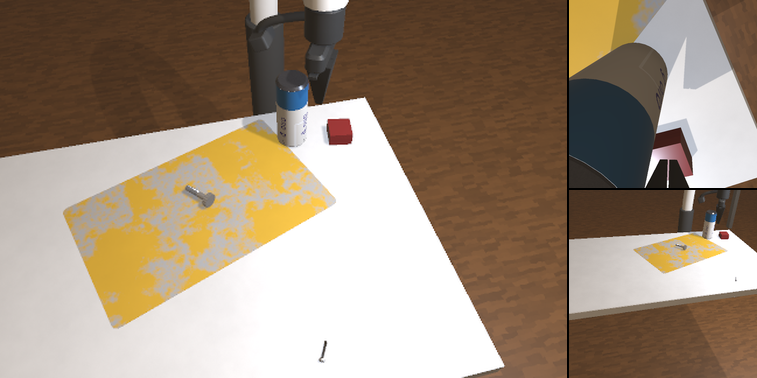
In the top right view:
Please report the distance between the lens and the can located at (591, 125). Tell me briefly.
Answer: Looks like 0.055 m.
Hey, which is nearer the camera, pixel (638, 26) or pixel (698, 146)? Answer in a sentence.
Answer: Pixel (638, 26) is nearer.
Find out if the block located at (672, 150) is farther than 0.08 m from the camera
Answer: yep
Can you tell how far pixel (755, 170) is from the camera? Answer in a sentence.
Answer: Pixel (755, 170) sits about 0.206 m away.
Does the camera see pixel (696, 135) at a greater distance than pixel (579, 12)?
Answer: yep
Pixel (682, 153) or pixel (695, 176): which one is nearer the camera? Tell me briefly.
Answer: Pixel (682, 153), it seems.
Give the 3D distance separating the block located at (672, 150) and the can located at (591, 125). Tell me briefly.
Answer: About 0.130 m apart.
